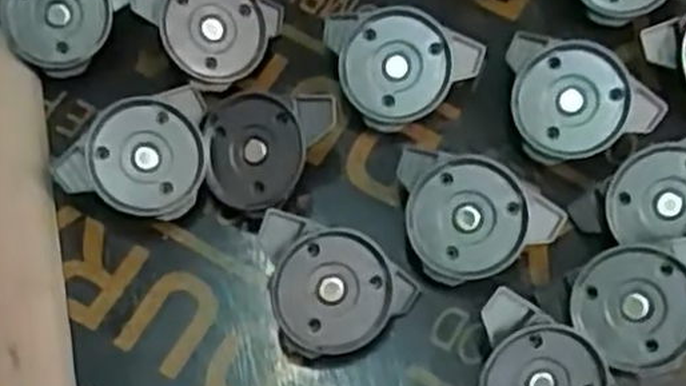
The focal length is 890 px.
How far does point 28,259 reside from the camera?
0.318 meters

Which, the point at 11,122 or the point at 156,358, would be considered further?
the point at 11,122

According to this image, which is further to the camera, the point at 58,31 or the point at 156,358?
the point at 58,31

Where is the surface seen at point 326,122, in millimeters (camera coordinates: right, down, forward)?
(-6, -26, 330)

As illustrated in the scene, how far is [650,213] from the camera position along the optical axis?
1.057 feet

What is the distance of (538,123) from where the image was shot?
34.0cm

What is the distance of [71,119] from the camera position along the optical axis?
0.360 meters

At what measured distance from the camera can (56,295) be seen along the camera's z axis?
1.040ft

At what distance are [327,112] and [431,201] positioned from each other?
0.050 m

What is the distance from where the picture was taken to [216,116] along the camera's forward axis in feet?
1.102

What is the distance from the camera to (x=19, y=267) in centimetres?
31.5

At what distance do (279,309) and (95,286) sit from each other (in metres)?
0.075

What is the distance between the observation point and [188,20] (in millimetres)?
350

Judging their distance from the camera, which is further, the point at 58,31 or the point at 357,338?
the point at 58,31

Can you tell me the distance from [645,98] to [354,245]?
123 millimetres

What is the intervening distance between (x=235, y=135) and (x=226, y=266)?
0.049 metres

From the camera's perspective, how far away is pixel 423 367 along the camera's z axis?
0.315m

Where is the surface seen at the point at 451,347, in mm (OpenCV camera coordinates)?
(39, 55, 318)

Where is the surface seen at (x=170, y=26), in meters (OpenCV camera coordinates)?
(-0.067, -0.064, 0.347)

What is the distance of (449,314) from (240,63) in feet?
0.420

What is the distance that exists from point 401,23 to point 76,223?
0.145 metres
